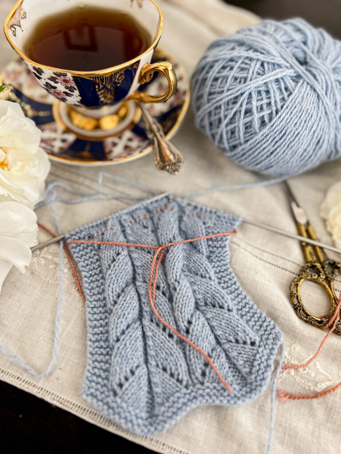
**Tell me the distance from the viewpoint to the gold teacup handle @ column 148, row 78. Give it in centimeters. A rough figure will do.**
Its depth is about 33 cm.

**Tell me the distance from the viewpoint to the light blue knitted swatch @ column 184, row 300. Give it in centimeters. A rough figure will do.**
Its depth is about 30 cm.

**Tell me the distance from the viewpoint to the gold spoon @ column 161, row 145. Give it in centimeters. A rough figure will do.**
Its depth is about 35 cm.

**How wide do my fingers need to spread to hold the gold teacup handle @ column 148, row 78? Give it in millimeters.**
26 mm wide.

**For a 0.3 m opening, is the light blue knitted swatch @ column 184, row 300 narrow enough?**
yes

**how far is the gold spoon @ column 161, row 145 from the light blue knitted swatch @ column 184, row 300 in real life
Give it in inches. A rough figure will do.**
approx 4 in

